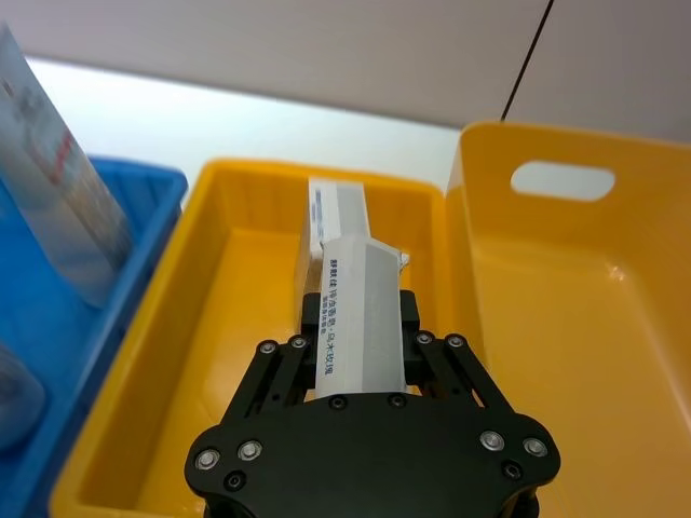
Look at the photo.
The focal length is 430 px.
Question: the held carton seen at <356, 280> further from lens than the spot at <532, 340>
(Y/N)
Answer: N

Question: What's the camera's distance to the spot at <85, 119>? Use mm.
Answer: 441 millimeters

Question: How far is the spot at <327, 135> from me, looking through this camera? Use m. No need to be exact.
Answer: 0.46 meters

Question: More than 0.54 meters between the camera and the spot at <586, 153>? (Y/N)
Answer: N

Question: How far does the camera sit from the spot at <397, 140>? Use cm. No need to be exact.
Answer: 47 centimeters

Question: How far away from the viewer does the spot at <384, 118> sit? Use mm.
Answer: 503 millimeters

